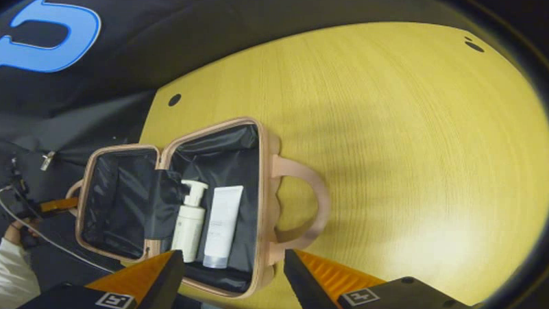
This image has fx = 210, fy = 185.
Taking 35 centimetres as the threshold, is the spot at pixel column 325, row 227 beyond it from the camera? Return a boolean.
false

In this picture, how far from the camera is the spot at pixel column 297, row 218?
approximately 28.4 centimetres

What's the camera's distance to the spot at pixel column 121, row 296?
approximately 4.8 centimetres

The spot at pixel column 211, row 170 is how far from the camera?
approximately 36.7 centimetres

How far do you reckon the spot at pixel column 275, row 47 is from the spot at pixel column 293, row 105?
approximately 23.0 centimetres

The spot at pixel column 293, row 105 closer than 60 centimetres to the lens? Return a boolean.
true

